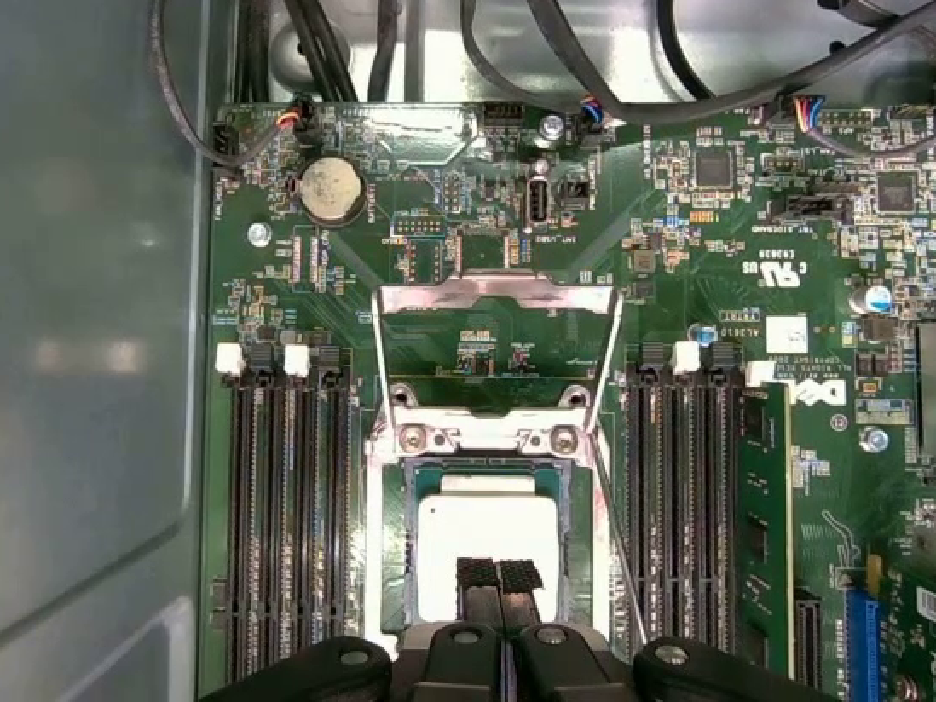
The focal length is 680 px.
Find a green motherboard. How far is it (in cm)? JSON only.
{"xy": [757, 276], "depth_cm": 21.4}
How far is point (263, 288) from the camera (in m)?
0.218
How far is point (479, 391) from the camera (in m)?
0.214
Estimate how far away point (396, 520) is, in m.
0.210
